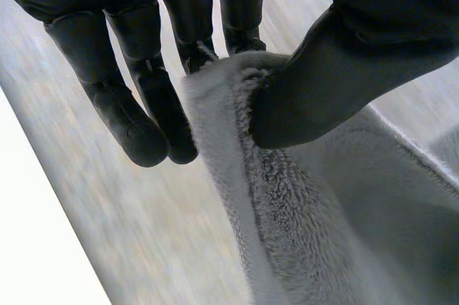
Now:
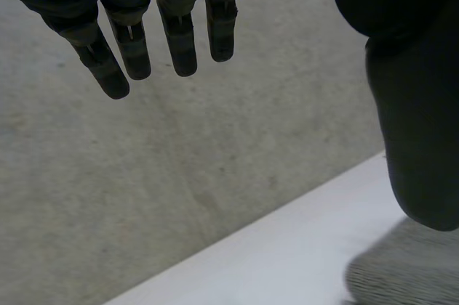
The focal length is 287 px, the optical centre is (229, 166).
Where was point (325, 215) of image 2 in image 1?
out of view
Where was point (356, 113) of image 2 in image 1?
out of view
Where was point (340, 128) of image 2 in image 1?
out of view
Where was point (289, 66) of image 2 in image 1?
out of view
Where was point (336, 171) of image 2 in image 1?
out of view
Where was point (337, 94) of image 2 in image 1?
out of view
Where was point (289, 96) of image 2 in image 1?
out of view
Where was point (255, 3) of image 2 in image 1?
out of view
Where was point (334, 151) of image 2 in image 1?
out of view
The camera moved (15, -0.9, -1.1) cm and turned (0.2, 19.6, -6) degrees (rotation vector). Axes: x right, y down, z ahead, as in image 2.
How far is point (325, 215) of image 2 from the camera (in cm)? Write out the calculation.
Match in image 1: out of view, so can't triangulate
Estimated depth ≈ 59.7 cm
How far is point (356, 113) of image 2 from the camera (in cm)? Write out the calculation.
Match in image 1: out of view, so can't triangulate
Estimated depth ≈ 82.8 cm
